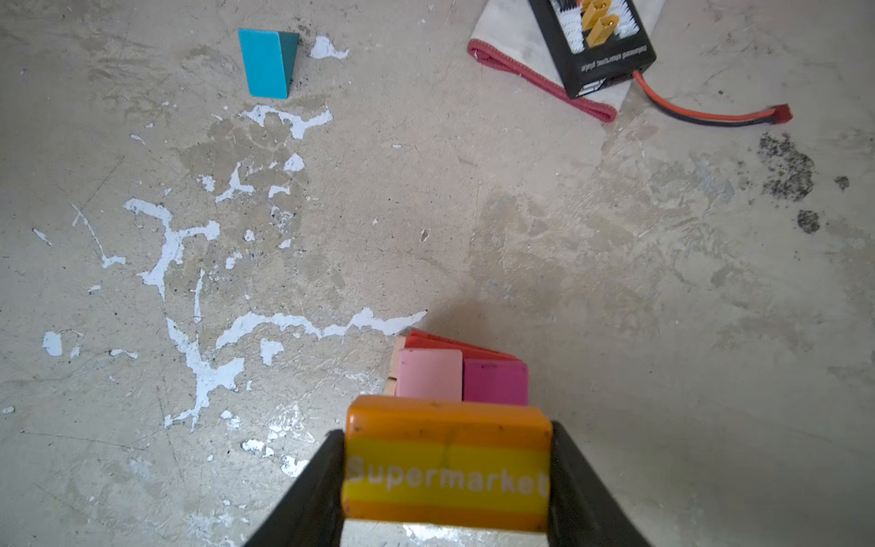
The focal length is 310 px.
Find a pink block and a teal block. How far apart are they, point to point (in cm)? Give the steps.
Pink block: pixel (429, 369), depth ≈ 13.8 cm
Teal block: pixel (269, 48), depth ≈ 22.4 cm
Difference across the image ≈ 22.7 cm
Depth difference = 22.4 − 13.8 = 8.6 cm
Straight-line distance = √(difference across the image² + depth difference²) = √(22.7² + 8.6²) = 24.3 cm
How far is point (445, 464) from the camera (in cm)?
8.3
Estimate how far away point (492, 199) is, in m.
0.234
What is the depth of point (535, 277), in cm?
22.4
